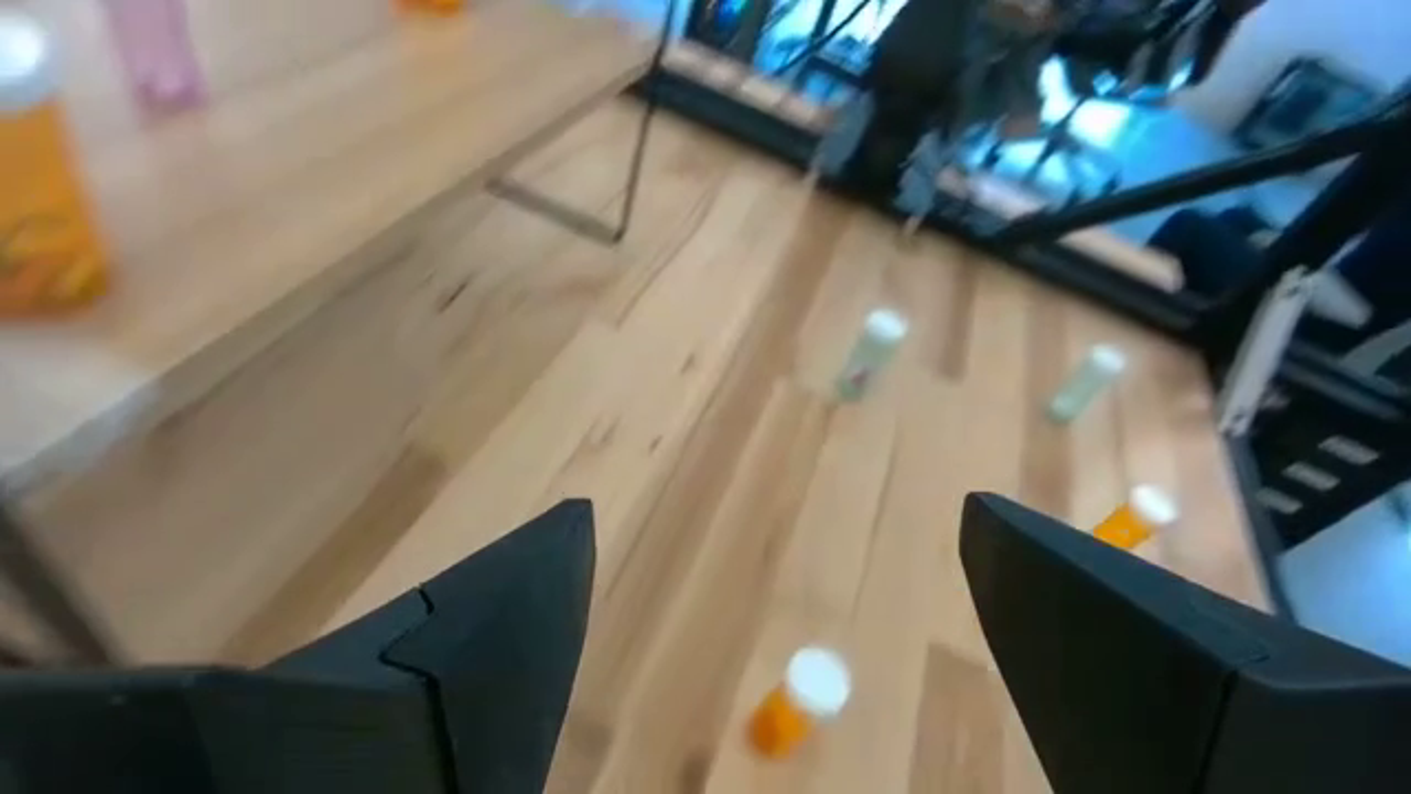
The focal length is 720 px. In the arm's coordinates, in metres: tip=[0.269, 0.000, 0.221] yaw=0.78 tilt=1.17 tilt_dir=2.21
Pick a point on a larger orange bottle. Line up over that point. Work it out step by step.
Larger orange bottle: at (51, 241)
Spot straight below the gripper: below the picture
Gap right in the picture ≈ -0.172 m
Gap up in the picture ≈ 0.097 m
Picture right, in the arm's axes = (cos(yaw), sin(yaw)) = (cos(0.78), sin(0.78)) = (0.711, 0.703)
Picture up, in the arm's axes = (-sin(yaw), cos(yaw)) = (-0.703, 0.711)
Move = gap right × picture right + gap up × picture up = -0.172 × (0.711, 0.703) + 0.097 × (-0.703, 0.711) = (-0.190, -0.052) m
Goal = tip + move = (0.269, 0.000) + (-0.190, -0.052) = (0.079, -0.052) m
Distance to move = √((-0.190)² + (-0.052)²) = 0.197 m
Already lined up (within 0.02 m)? 0.197 ≥ 0.02, so no
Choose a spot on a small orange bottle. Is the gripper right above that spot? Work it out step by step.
Small orange bottle: at (805, 702)
Spot straight below the gripper: below the picture
Gap right in the picture ≈ 0.080 m
Gap up in the picture ≈ 0.052 m
Picture right, in the arm's axes = (cos(yaw), sin(yaw)) = (cos(0.78), sin(0.78)) = (0.711, 0.703)
Picture up, in the arm's axes = (-sin(yaw), cos(yaw)) = (-0.703, 0.711)
Move = gap right × picture right + gap up × picture up = 0.080 × (0.711, 0.703) + 0.052 × (-0.703, 0.711) = (0.020, 0.093) m
Goal = tip + move = (0.269, 0.000) + (0.020, 0.093) = (0.289, 0.093) m
Distance to move = √(0.020² + 0.093²) = 0.095 m
Lined up (within 0.02 m)? 0.095 ≥ 0.02, so no
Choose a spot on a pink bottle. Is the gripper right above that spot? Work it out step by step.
Pink bottle: at (148, 43)
Spot straight below the gripper: below the picture
Gap right in the picture ≈ -0.213 m
Gap up in the picture ≈ 0.219 m
Picture right, in the arm's axes = (cos(yaw), sin(yaw)) = (cos(0.78), sin(0.78)) = (0.711, 0.703)
Picture up, in the arm's axes = (-sin(yaw), cos(yaw)) = (-0.703, 0.711)
Move = gap right × picture right + gap up × picture up = -0.213 × (0.711, 0.703) + 0.219 × (-0.703, 0.711) = (-0.305, 0.006) m
Goal = tip + move = (0.269, 0.000) + (-0.305, 0.006) = (-0.036, 0.006) m
Distance to move = √((-0.305)² + 0.006²) = 0.305 m
Lined up (within 0.02 m)? 0.305 ≥ 0.02, so no
